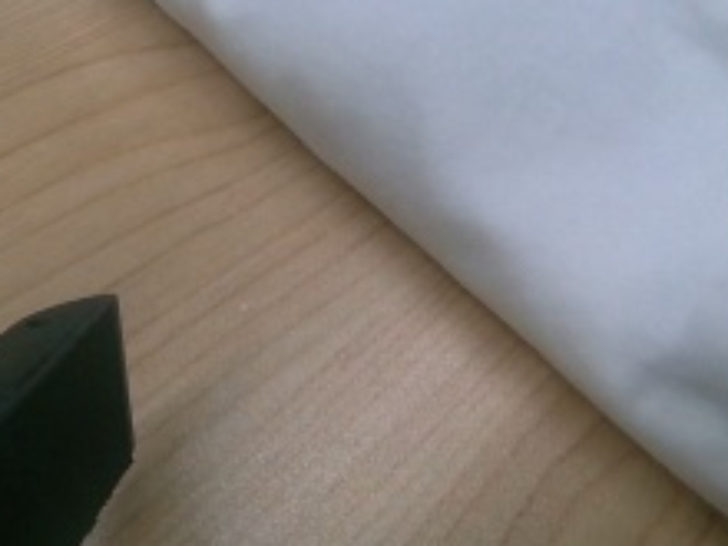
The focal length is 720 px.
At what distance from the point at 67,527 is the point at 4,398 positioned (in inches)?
0.69

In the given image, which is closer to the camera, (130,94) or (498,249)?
(498,249)

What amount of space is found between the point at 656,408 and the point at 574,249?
24 millimetres

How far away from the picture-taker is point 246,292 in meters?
0.12

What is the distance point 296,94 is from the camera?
0.409 ft

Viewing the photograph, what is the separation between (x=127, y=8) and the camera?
15.6cm

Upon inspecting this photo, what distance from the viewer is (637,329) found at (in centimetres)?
9.1

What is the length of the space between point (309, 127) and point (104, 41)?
0.06m

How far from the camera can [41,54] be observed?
0.15 m

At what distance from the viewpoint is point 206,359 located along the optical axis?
115mm

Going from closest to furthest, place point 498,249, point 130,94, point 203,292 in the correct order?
1. point 498,249
2. point 203,292
3. point 130,94

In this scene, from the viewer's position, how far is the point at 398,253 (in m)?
0.13

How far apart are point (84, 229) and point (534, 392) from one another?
0.08m

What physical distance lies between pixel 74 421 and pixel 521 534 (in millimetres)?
63

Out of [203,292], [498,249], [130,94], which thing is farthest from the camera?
[130,94]

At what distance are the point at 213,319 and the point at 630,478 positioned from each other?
2.75 inches

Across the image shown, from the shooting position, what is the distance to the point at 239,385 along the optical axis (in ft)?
0.37

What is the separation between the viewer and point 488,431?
0.11 metres

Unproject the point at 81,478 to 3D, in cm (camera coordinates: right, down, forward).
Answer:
(-3.1, 2.2, 7.8)

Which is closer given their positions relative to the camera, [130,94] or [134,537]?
[134,537]

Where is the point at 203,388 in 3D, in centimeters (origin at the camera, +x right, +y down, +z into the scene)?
(-2.5, 1.8, 11.3)

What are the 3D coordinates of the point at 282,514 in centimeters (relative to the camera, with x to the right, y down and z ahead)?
(-1.2, 3.5, 10.3)
